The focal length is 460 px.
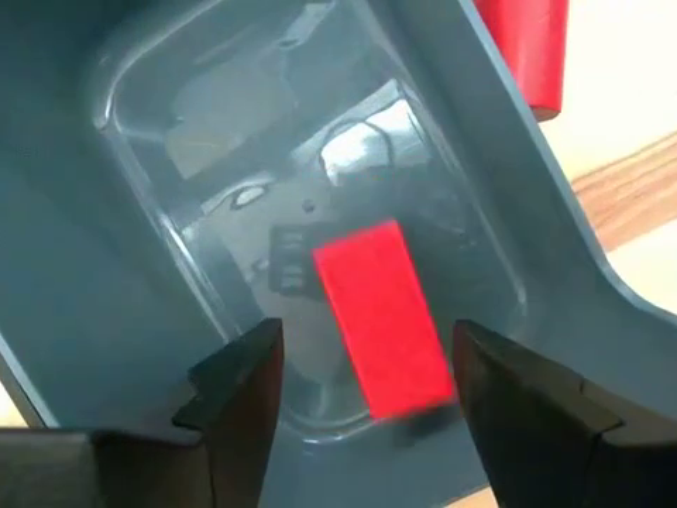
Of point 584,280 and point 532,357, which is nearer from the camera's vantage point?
point 532,357

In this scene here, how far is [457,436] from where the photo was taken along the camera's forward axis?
15.7cm

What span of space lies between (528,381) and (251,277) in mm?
132

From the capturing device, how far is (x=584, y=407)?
0.210 feet

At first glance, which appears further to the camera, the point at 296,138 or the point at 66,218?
the point at 296,138

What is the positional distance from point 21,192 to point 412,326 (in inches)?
5.11

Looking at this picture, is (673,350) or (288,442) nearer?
(673,350)

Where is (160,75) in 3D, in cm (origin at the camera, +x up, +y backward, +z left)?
(7.1, -18.0, 7.1)

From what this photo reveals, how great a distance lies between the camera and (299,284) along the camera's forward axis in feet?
0.608

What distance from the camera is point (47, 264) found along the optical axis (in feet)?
0.444

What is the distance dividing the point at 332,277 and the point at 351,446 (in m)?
0.078

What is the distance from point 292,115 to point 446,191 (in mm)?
67

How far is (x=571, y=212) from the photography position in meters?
0.125

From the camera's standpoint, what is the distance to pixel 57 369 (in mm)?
121

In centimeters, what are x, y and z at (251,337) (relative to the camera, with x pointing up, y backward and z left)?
(-1.7, -9.0, 1.7)

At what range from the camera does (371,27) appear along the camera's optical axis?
172mm

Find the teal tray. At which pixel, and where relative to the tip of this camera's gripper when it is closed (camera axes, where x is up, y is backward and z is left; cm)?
[16, 170], offset (4.7, -3.1, 10.9)

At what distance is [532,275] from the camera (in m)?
0.174

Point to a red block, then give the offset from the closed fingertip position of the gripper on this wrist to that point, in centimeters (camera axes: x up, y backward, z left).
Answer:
(384, 318), offset (-0.1, -3.8, -0.7)
